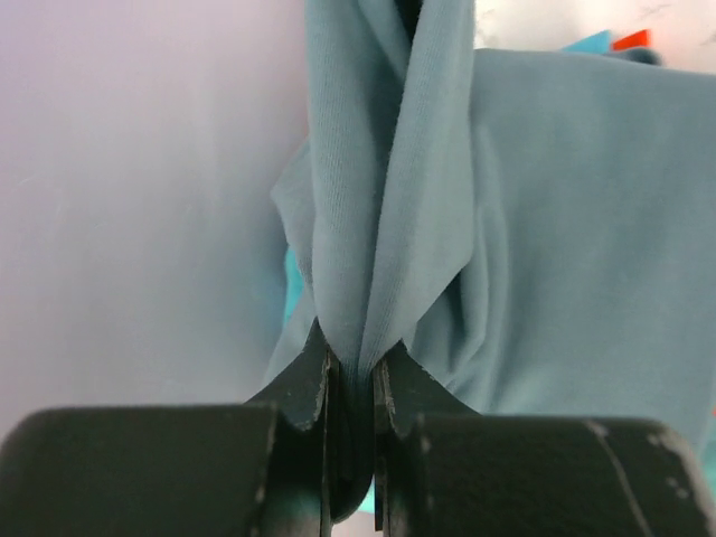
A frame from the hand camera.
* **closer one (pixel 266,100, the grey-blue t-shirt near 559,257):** grey-blue t-shirt near 559,257
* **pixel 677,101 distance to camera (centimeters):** 17.3
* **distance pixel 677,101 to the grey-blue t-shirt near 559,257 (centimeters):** 7.8
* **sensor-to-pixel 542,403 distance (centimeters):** 16.7
